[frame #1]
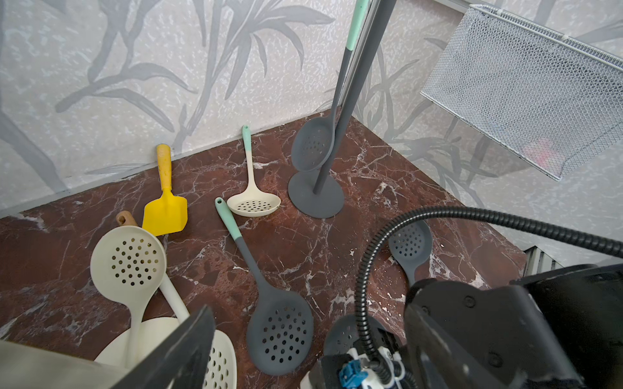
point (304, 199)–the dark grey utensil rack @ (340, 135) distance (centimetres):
17
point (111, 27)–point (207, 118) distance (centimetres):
21
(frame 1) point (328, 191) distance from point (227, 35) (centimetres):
38
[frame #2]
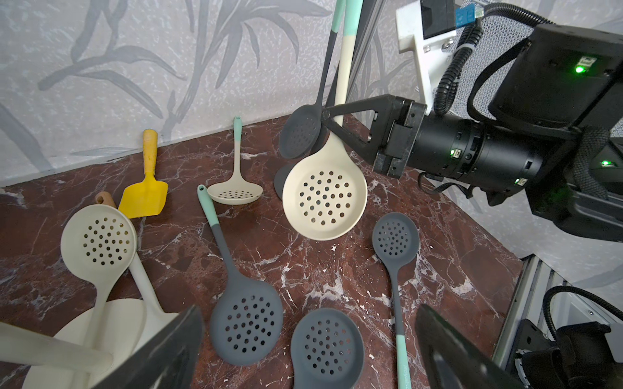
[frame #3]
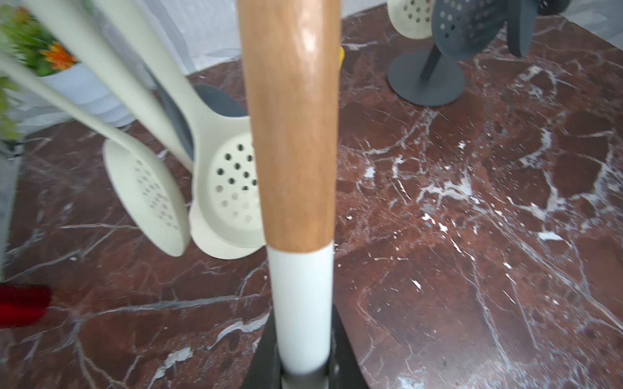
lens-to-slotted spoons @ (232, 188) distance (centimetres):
18
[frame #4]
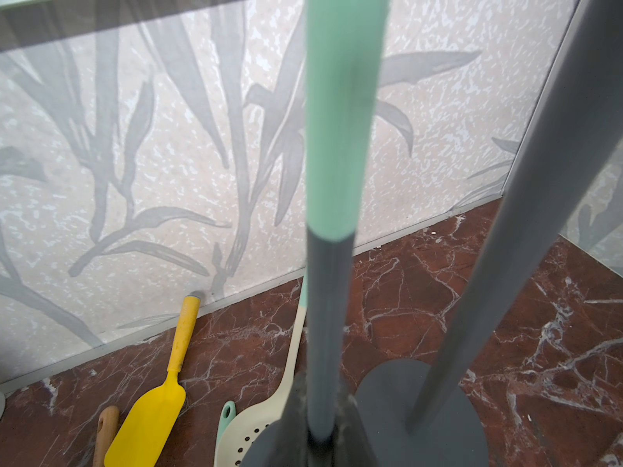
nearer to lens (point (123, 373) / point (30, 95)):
point (30, 95)
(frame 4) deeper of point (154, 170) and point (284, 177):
point (284, 177)
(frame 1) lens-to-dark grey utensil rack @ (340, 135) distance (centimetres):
40
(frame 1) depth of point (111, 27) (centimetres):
32
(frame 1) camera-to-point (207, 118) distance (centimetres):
52
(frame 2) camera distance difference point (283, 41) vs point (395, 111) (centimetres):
35
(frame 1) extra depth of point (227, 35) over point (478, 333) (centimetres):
31
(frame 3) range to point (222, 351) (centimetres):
26
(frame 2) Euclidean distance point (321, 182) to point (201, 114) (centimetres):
42
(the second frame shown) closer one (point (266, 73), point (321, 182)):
point (321, 182)
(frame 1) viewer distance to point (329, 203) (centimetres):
52
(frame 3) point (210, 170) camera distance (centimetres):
16
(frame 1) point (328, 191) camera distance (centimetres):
54
